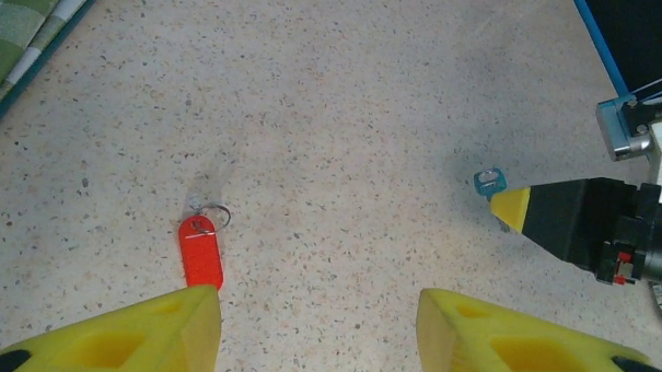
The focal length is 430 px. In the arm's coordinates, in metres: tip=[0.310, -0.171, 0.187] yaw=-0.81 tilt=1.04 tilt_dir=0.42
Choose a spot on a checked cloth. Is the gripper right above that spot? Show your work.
Checked cloth: pixel (6, 12)
Where the gripper would land: (159, 343)
Offset right in the image ≈ -0.119 m
Offset up in the image ≈ 0.170 m
Image right, in the arm's axes = (cos(yaw), sin(yaw)) = (cos(-0.81), sin(-0.81)) = (0.689, -0.724)
Image up, in the arm's axes = (-sin(yaw), cos(yaw)) = (0.724, 0.689)
Move = offset right × image right + offset up × image up = -0.119 × (0.689, -0.724) + 0.170 × (0.724, 0.689) = (0.041, 0.203) m
Goal = tip + move = (0.310, -0.171) + (0.041, 0.203) = (0.351, 0.032) m
Length of the move = √(0.041² + 0.203²) = 0.207 m
Lined up (within 0.02 m)? 0.207 ≥ 0.02, so no
